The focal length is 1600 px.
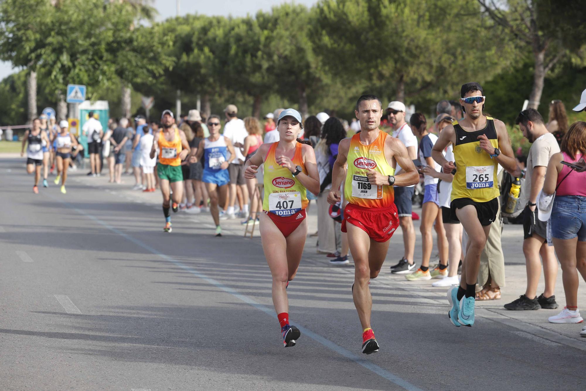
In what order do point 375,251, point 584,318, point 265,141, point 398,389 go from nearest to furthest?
point 398,389 < point 375,251 < point 584,318 < point 265,141

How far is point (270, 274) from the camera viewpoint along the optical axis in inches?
791

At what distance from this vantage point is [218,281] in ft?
62.2

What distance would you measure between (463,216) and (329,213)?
20.8 feet

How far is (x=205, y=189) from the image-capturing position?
37000 mm

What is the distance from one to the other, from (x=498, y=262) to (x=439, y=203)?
82.5 inches

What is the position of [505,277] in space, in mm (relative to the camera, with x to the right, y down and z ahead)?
(2595, 999, 19531)

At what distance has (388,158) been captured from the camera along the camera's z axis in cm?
1270

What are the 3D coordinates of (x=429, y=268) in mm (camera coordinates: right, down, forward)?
(1790, 955, 20922)

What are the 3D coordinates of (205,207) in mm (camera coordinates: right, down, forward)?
(-1991, 274, 36500)

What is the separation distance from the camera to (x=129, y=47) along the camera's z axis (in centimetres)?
6931

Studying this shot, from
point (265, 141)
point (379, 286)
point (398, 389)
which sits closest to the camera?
point (398, 389)

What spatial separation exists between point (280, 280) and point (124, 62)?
56438 millimetres

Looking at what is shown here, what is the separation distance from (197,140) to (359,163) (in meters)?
20.6

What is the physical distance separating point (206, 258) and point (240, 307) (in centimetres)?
677

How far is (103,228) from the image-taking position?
29.0m

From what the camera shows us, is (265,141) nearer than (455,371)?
No

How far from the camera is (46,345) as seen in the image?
12.4 m

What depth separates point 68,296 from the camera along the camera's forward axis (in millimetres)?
16469

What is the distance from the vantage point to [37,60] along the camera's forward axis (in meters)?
66.7

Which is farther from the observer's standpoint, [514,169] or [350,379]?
[514,169]

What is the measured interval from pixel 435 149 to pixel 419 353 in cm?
237
